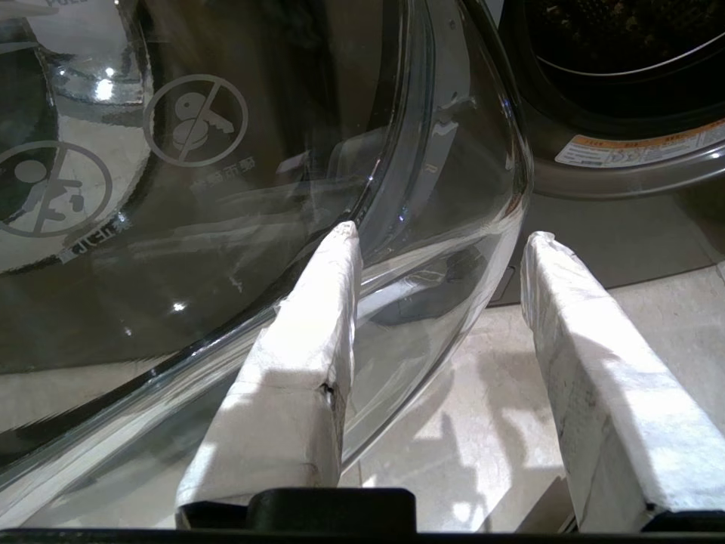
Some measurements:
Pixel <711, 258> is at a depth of 79cm.
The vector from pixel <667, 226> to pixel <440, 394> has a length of 41cm.
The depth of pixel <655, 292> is 82cm.
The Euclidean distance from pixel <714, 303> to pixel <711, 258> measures 8cm.
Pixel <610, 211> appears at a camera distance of 60cm.
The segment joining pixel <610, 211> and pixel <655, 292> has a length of 31cm.
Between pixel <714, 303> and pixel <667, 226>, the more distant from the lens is pixel <714, 303>.
